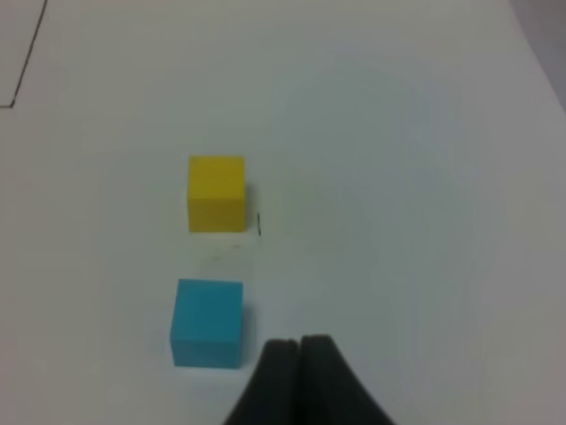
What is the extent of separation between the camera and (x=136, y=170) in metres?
0.47

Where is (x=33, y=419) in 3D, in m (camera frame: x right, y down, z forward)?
(-0.144, 0.119, 0.344)

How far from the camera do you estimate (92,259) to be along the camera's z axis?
1.361 feet

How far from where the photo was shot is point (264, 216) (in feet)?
1.48

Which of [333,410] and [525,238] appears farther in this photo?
[525,238]

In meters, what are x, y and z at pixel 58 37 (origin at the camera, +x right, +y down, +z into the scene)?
(-0.212, -0.165, 0.567)

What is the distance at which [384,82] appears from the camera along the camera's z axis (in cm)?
55.6

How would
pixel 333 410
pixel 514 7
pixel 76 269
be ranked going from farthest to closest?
pixel 514 7
pixel 76 269
pixel 333 410

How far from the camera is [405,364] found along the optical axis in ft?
1.25

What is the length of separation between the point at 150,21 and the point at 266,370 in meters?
0.55

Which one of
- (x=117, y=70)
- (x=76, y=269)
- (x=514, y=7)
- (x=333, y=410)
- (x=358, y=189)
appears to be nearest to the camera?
(x=333, y=410)

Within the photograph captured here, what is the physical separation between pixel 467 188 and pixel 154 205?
243mm

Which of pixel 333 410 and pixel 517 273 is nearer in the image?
pixel 333 410

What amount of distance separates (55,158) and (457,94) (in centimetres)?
35.1

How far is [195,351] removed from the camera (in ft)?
1.16

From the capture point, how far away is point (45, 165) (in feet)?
1.53

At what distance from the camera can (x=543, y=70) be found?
1.895 ft

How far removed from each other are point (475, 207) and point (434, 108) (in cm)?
11.2

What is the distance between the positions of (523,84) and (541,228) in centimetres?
17.0

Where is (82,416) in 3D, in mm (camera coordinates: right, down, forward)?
(-116, 118, 347)

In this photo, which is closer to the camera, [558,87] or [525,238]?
[525,238]

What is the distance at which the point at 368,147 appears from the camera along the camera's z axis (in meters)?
0.50

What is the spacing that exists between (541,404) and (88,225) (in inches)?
12.70
